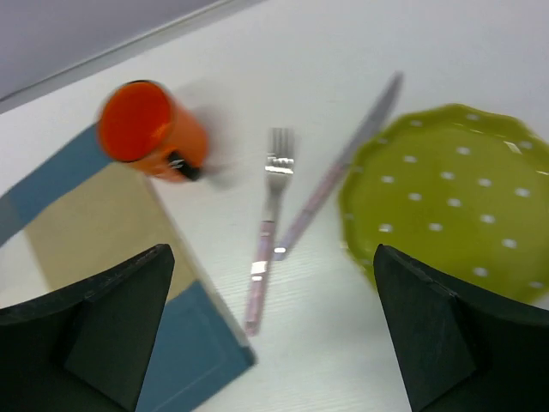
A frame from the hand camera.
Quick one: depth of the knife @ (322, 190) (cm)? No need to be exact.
35 cm.
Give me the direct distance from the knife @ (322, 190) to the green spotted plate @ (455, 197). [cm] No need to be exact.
12 cm.
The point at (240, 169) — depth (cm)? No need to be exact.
38 cm.
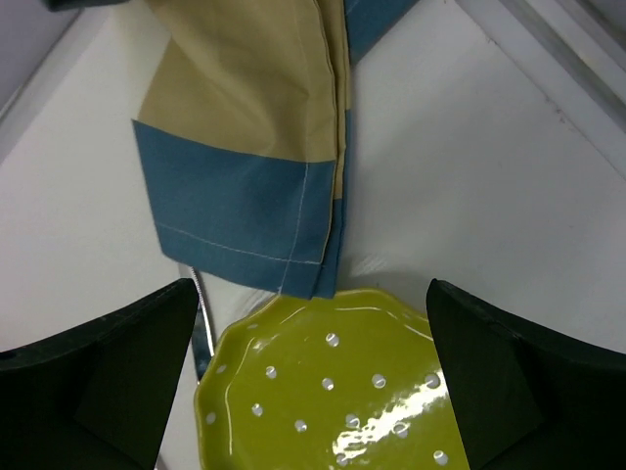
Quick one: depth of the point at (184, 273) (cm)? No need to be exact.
26 cm.
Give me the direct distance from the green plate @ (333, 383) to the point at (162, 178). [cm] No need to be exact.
16 cm.
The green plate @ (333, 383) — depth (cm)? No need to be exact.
23 cm.
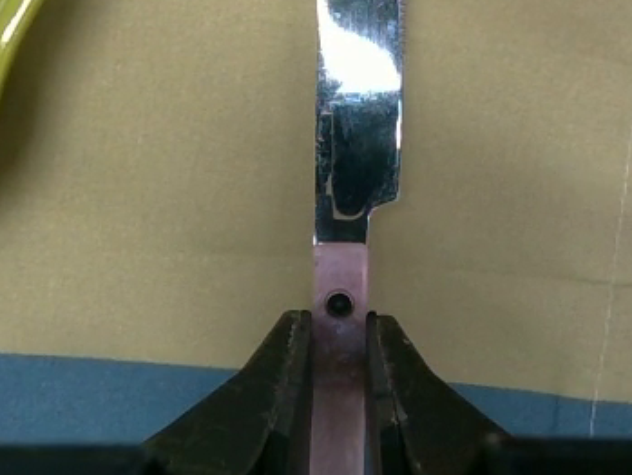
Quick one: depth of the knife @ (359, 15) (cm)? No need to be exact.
14 cm.
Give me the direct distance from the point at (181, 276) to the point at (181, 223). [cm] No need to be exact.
1 cm.
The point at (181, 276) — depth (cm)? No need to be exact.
16 cm.
